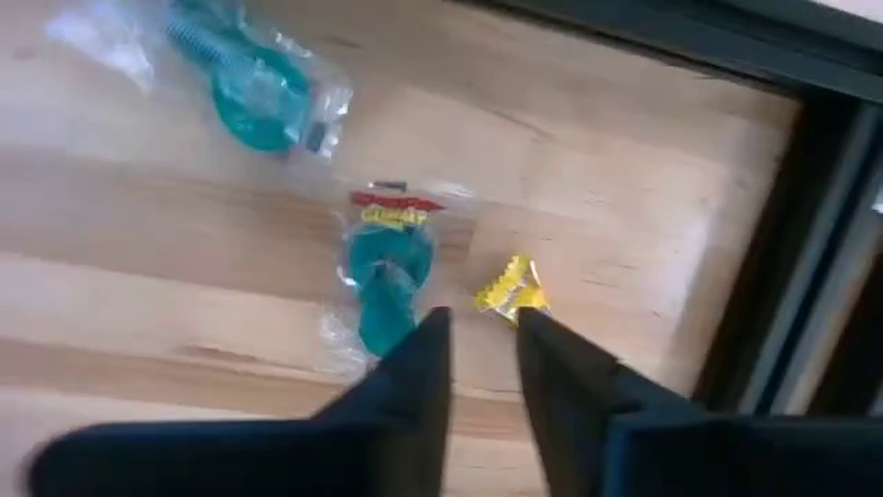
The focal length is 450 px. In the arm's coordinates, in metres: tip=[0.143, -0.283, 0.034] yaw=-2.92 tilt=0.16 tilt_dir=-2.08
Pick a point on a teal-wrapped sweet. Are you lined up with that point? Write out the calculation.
Teal-wrapped sweet: at (382, 274)
Going straight down, the gripper lands at: (470, 276)
Error right in the picture ~ -0.028 m
Error up in the picture ~ 0.008 m
Picture right, in the arm's axes = (cos(yaw), sin(yaw)) = (cos(-2.92), sin(-2.92)) = (-0.976, -0.220)
Picture up, in the arm's axes = (-sin(yaw), cos(yaw)) = (0.220, -0.976)
Move = error right * picture right + error up * picture up = -0.028 * (-0.976, -0.220) + 0.008 * (0.220, -0.976) = (0.029, -0.002) m
Goal = tip + move = (0.143, -0.283) + (0.029, -0.002) = (0.172, -0.285) m
Distance to move = sqrt(0.029**2 + (-0.002)**2) = 0.029 m
Lined up (within 0.02 m)? 0.029 >= 0.02, so no
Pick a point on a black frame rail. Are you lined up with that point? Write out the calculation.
Black frame rail: at (773, 262)
Going straight down, the gripper lands at: (470, 276)
Error right in the picture ~ 0.105 m
Error up in the picture ~ 0.003 m
Picture right, in the arm's axes = (cos(yaw), sin(yaw)) = (cos(-2.92), sin(-2.92)) = (-0.976, -0.220)
Picture up, in the arm's axes = (-sin(yaw), cos(yaw)) = (0.220, -0.976)
Move = error right * picture right + error up * picture up = 0.105 * (-0.976, -0.220) + 0.003 * (0.220, -0.976) = (-0.102, -0.026) m
Goal = tip + move = (0.143, -0.283) + (-0.102, -0.026) = (0.041, -0.309) m
Distance to move = sqrt((-0.102)**2 + (-0.026)**2) = 0.105 m
Lined up (within 0.02 m)? 0.105 >= 0.02, so no
